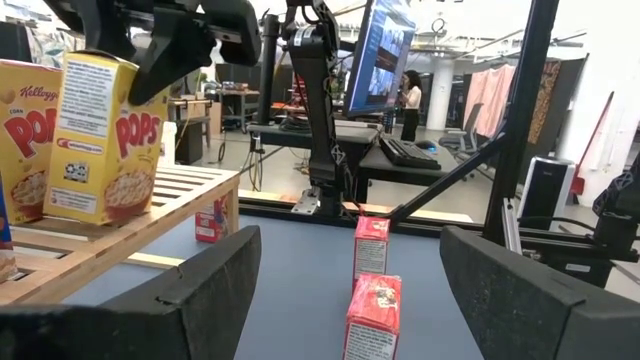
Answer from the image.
Length of the yellow cereal box located at (105, 153) (longest side)? I need it in inches. Roughly is fine. Just the number. 5
What's the distance from my viewpoint to the yellow cereal box located at (105, 153)? I need it in inches. Roughly is fine. Just the number. 9
